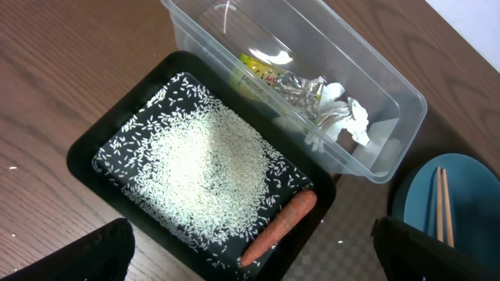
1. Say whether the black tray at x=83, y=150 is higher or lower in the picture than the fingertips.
Higher.
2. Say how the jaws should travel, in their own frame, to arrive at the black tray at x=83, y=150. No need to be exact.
Left: 186mm; down: 60mm; forward: 174mm.
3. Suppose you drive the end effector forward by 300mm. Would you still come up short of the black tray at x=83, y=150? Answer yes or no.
No.
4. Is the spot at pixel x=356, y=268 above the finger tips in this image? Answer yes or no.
No.
